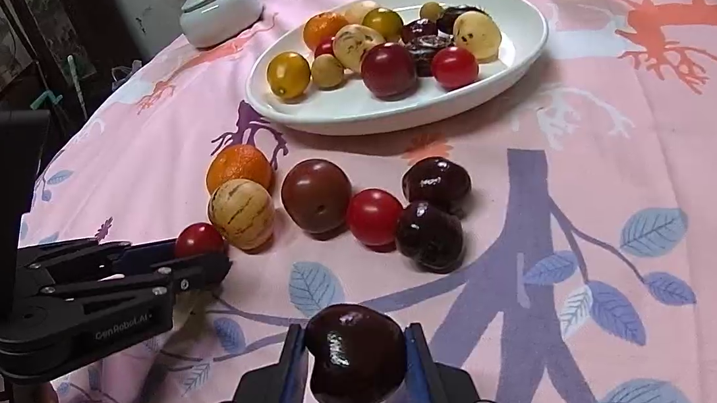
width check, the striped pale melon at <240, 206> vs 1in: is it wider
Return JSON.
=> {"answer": true}
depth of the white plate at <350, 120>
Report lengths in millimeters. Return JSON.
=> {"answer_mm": 234}
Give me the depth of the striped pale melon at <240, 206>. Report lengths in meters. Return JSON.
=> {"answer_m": 0.215}
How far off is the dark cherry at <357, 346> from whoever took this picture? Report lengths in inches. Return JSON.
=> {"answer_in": 4.3}
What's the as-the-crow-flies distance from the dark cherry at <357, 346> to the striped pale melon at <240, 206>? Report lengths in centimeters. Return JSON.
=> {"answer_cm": 13.2}
